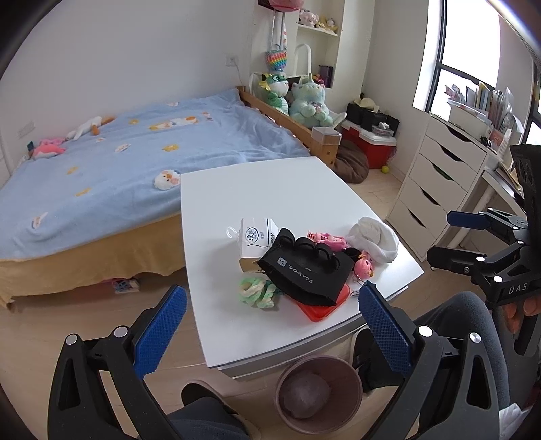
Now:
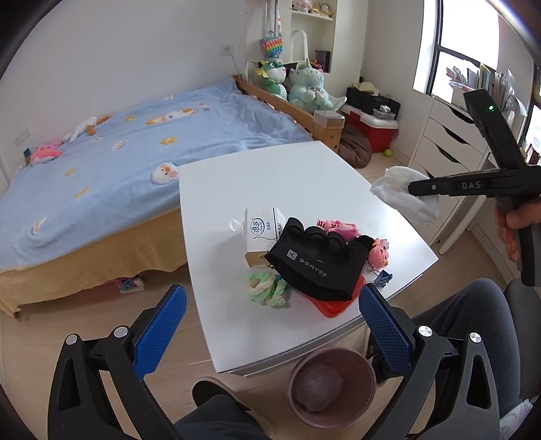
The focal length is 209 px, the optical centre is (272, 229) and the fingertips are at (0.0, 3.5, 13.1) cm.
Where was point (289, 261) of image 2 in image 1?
[279, 268]
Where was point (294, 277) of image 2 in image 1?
[283, 282]
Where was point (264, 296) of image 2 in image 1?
[255, 298]
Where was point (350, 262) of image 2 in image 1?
[336, 272]
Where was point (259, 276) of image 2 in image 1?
[251, 280]
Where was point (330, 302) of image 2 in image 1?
[315, 307]
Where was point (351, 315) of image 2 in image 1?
[337, 319]
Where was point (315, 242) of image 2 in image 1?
[305, 252]
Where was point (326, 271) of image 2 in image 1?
[313, 278]
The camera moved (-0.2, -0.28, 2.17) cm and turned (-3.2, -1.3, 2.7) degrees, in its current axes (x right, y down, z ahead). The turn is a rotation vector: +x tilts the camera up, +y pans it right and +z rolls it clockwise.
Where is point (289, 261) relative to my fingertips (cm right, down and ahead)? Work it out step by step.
Match in image 1: (279, 268)
Lens distortion: small
Without the rotation = (279, 268) rotated by (3.2, 1.3, -2.7) degrees = (285, 256)
Parallax in y = 256 − 261 = -5 px, too small to triangulate
Depth by eye ≈ 19.9 cm
Right of the camera = (x − centre x) × depth ÷ focal length = (289 − 272) × 19.9 ÷ 209 = 1.6 cm
Down from the camera = (y − centre y) × depth ÷ focal length = (261 − 229) × 19.9 ÷ 209 = 3.0 cm
Offset = (right, down, depth) − fingertips = (1.6, 3.0, 19.9) − (0.0, 3.5, 13.1) = (1.6, -0.5, 6.8) cm
Between the fingers? no
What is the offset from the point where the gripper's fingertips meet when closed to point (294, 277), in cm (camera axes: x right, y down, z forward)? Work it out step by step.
Match in image 1: (283, 282)
Lens distortion: small
Without the rotation = (283, 282) rotated by (3.2, 1.3, -2.7) degrees = (290, 269)
Parallax in y = 269 − 277 = -8 px, too small to triangulate
Depth by eye ≈ 19.7 cm
Right of the camera = (x − centre x) × depth ÷ focal length = (294 − 272) × 19.7 ÷ 209 = 2.1 cm
Down from the camera = (y − centre y) × depth ÷ focal length = (277 − 229) × 19.7 ÷ 209 = 4.5 cm
Offset = (right, down, depth) − fingertips = (2.1, 4.5, 19.7) − (0.0, 3.5, 13.1) = (2.1, 1.0, 6.6) cm
Between the fingers? no
